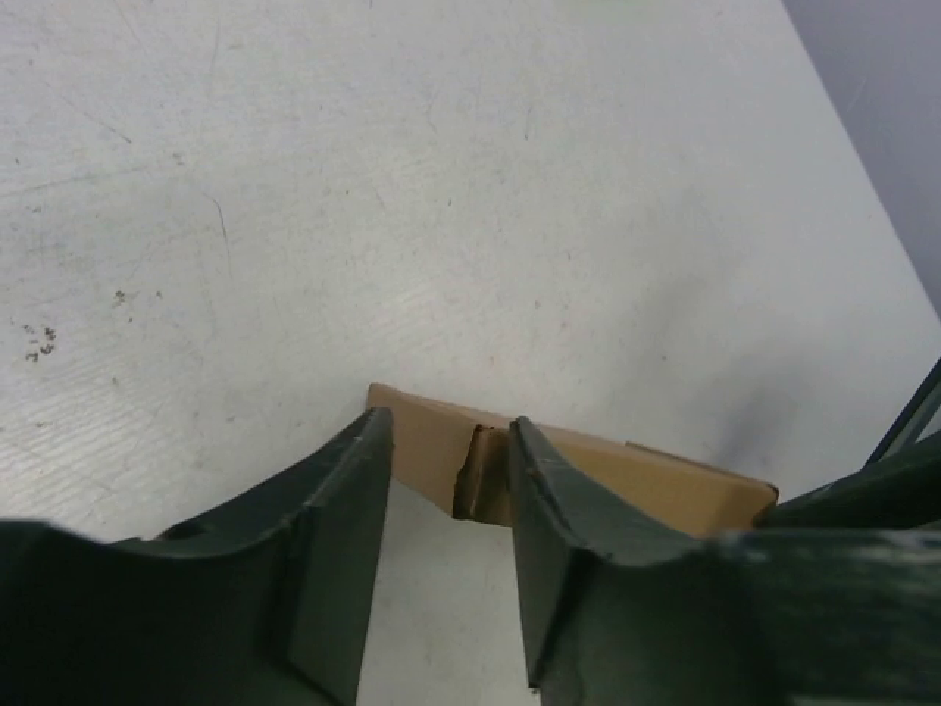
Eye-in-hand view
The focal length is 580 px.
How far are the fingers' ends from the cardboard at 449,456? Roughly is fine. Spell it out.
One centimetre.
